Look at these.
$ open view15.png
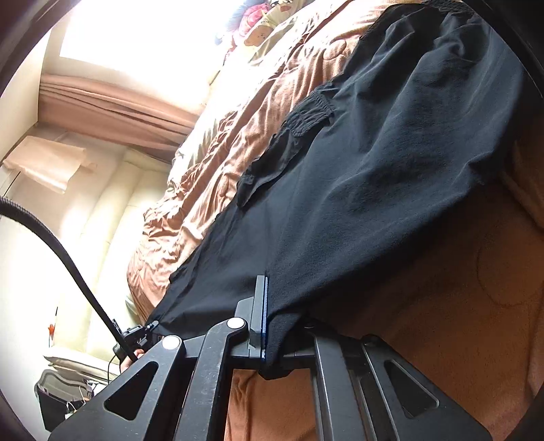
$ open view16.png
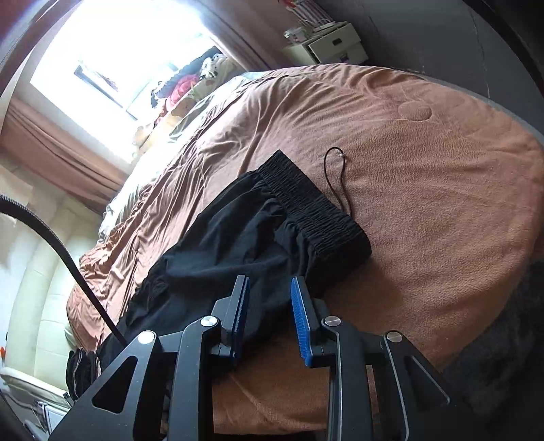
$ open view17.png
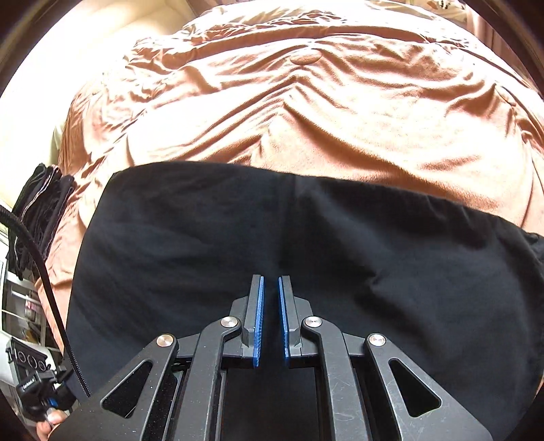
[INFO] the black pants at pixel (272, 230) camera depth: 16.2 cm
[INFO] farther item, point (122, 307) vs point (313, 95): point (313, 95)
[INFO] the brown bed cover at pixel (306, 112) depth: 19.9 cm
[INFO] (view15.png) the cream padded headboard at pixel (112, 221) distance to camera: 111.3 cm
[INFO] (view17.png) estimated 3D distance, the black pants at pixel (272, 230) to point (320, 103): 15.7 cm
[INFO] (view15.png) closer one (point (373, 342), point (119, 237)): point (373, 342)
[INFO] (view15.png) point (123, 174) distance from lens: 135.0 cm
